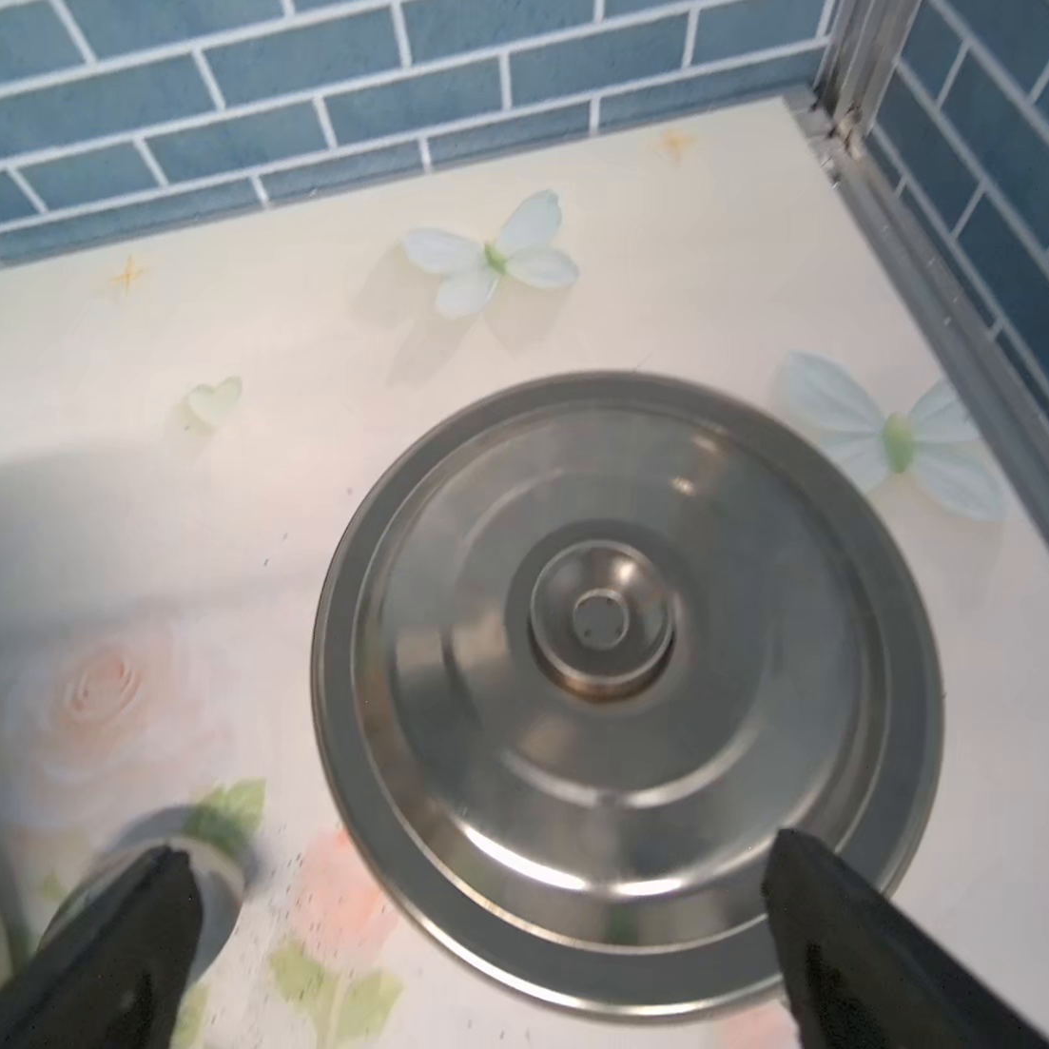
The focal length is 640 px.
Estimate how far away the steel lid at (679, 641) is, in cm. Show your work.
Actual size ≈ 26.6 cm
Edge pixels: (390, 890), (855, 490)
Size in pixels = √((855 - 390)² + (890 - 490)²) = 613 px
Distance = focal length × actual size / size in pixels = 640 × 26.6 / 613 = 27.8 cm
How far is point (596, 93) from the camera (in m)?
0.415
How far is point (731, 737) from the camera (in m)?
0.253
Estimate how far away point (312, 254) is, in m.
0.453
